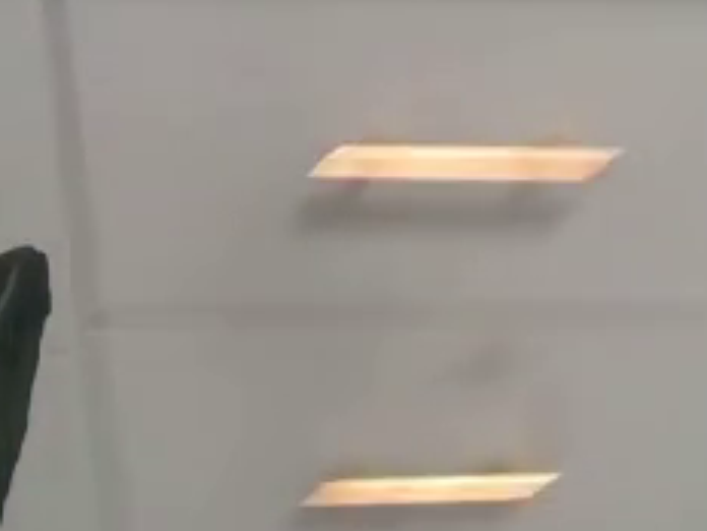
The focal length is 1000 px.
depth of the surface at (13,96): 20 inches
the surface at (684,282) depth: 24 inches
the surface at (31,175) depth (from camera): 21 inches
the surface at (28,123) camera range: 20 inches
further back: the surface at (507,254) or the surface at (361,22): the surface at (507,254)
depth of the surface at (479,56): 20 inches
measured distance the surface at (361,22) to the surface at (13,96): 7 inches
